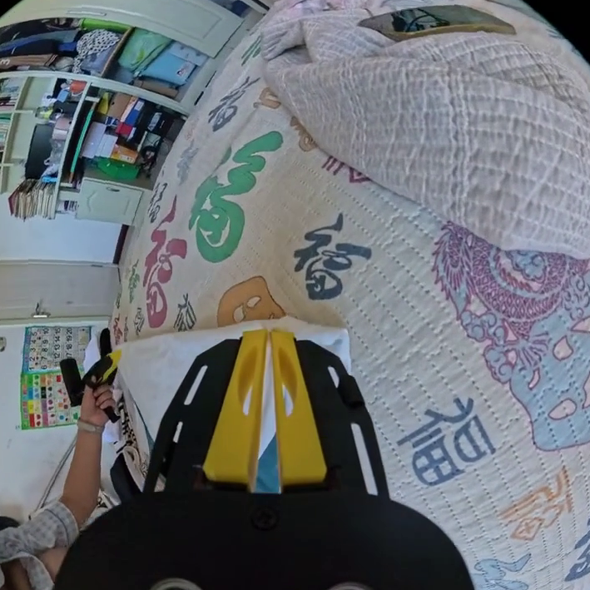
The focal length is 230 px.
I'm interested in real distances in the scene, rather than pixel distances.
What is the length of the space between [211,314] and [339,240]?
15.4 centimetres

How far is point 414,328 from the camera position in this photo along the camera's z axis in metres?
0.120

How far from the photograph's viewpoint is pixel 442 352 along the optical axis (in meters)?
0.109

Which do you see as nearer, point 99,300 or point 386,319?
point 386,319

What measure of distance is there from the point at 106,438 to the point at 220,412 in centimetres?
78.3

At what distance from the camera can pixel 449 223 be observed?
116 millimetres

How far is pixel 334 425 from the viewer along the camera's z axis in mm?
66

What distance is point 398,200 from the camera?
0.440 ft

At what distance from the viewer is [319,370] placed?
0.088 metres

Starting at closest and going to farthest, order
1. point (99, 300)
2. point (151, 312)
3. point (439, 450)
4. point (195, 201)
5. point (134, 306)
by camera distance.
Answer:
point (439, 450)
point (195, 201)
point (151, 312)
point (134, 306)
point (99, 300)

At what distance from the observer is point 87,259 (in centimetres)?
189.1

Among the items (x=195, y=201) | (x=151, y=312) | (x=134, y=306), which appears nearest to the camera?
(x=195, y=201)

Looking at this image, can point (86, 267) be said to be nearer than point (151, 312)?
No

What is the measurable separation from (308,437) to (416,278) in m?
0.103

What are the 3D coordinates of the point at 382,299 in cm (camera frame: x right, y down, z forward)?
(5.1, 0.1, 13.4)

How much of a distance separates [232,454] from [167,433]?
0.023 m

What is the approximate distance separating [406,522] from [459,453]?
3.42 inches

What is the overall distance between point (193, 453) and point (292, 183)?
194 mm

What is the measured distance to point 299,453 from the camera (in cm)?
5.7

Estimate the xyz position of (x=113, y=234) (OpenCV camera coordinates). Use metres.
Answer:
(-1.851, -0.721, 1.972)

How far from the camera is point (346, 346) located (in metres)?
0.139

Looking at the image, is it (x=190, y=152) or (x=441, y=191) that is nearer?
(x=441, y=191)

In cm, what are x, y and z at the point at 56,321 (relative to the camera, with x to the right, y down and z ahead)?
(-194.7, 11.9, 127.8)
